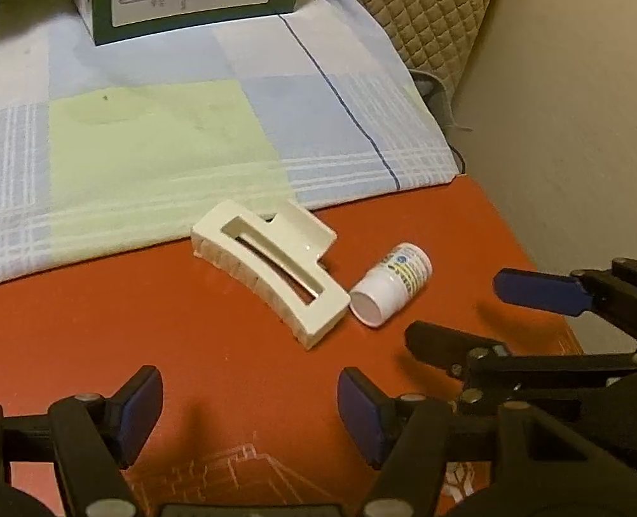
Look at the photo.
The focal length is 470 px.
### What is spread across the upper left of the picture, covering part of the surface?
A checked cloth

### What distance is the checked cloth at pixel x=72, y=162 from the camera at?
~265 mm.

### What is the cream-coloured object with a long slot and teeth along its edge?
A hair claw clip

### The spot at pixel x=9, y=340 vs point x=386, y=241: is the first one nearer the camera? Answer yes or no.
Yes.

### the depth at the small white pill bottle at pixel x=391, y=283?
~249 mm.

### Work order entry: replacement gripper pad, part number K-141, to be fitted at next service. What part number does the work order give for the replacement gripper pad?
The work order gives the part number as K-141.

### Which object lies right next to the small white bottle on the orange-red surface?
A cream-coloured hair claw clip lies right next to it.

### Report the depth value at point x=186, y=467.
~194 mm.

